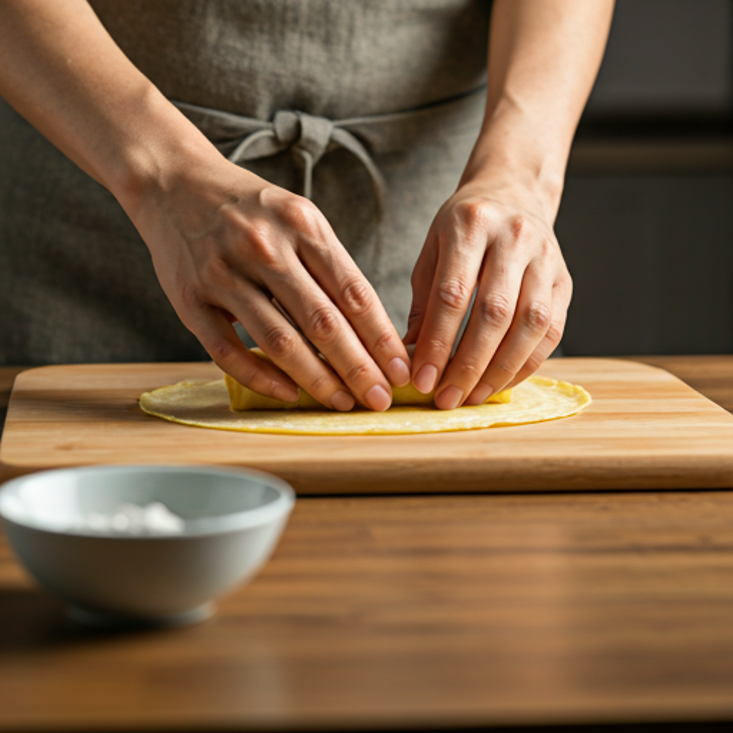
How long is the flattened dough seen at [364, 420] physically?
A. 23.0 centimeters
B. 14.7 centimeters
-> A
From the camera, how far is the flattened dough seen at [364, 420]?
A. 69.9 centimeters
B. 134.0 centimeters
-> A
